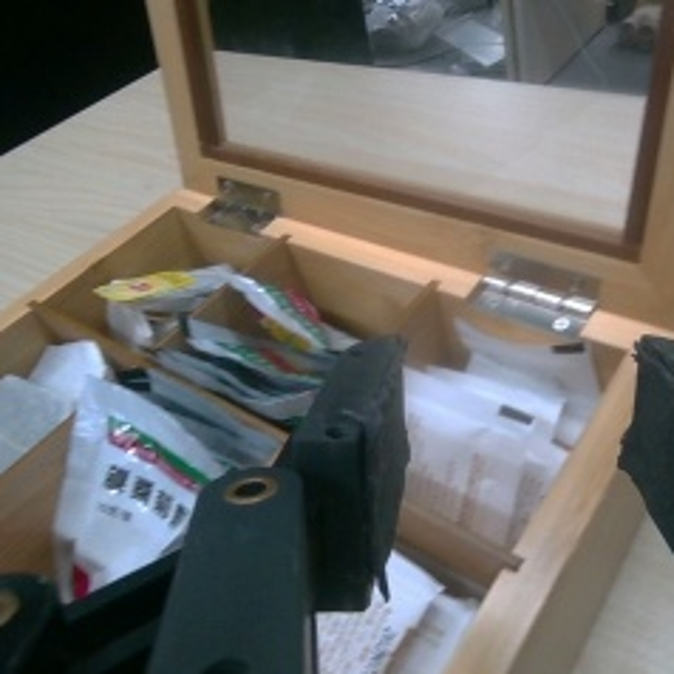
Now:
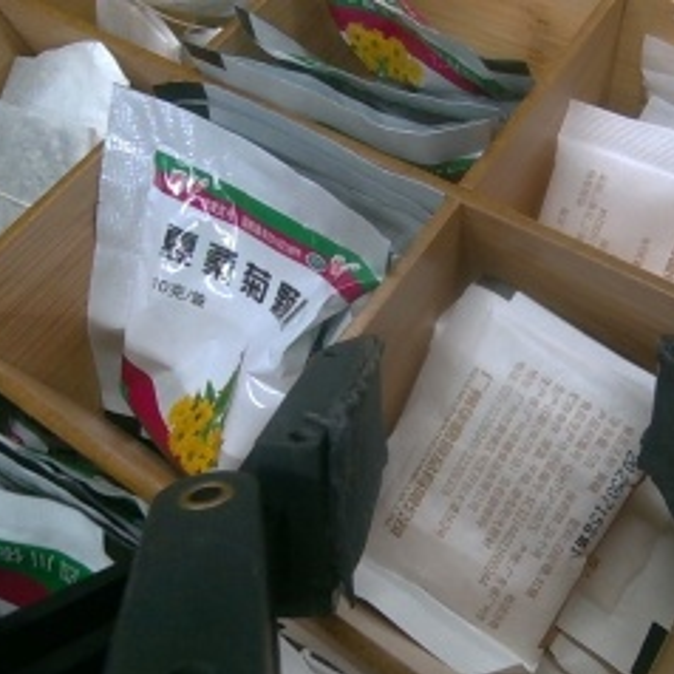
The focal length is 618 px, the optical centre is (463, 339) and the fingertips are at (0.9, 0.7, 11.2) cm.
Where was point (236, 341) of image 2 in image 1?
[148, 547]
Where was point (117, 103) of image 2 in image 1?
[87, 386]
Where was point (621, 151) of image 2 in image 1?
[431, 400]
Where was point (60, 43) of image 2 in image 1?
[74, 339]
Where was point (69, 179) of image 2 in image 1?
[53, 435]
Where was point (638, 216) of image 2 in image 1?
[444, 445]
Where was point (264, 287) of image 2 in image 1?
[167, 507]
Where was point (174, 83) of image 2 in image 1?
[131, 368]
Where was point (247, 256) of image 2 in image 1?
[159, 485]
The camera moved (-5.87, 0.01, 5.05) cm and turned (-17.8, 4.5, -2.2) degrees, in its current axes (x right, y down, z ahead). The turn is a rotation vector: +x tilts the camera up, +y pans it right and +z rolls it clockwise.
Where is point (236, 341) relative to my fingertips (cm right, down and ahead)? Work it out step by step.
Match in image 1: (148, 547)
Lens distortion: small
With the camera's turn undone = (148, 547) rotated by (17.8, -4.5, 2.2) degrees = (98, 339)
Parallax in x = 98 - 236 = -138 px
Pixels from centre = 98 - 463 = -365 px
Depth = (focal length * move right - pixels from centre * move ahead) / parallax = (618 * (-5.87) - (-365) * 5.05) / (-138) = (-3627.66 - (-1843.25)) / (-138) = -1784.41 / (-138) = 12.9 cm
Right of the camera = (x - centre x) * depth / focal length = (236 - 463) * 12.9 / 618 = -4.7 cm
Down from the camera = (y - centre y) * depth / focal length = (341 - 339) * 12.9 / 618 = 0.0 cm
From the fingertips = (right, down, depth) - fingertips = (-4.7, 0.0, 12.9) - (0.9, 0.7, 11.2) = (-5.6, -0.7, 1.7) cm
Between the fingers? no
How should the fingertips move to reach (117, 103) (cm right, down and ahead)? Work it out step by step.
Match in image 1: (87, 386)
Lens distortion: small
With the camera's turn undone = (87, 386) rotated by (17.8, -4.5, 2.2) degrees = (6, 171)
Parallax in x = 6 - 117 = -111 px
Pixels from centre = 6 - 463 = -457 px
Depth = (focal length * move right - pixels from centre * move ahead) / parallax = (618 * (-5.87) - (-457) * 5.05) / (-111) = (-3627.66 - (-2307.85)) / (-111) = -1319.81 / (-111) = 11.9 cm
Right of the camera = (x - centre x) * depth / focal length = (117 - 463) * 11.9 / 618 = -6.7 cm
Down from the camera = (y - centre y) * depth / focal length = (103 - 339) * 11.9 / 618 = -4.5 cm
From the fingertips = (right, down, depth) - fingertips = (-6.7, -4.5, 11.9) - (0.9, 0.7, 11.2) = (-7.6, -5.2, 0.7) cm
Between the fingers? no
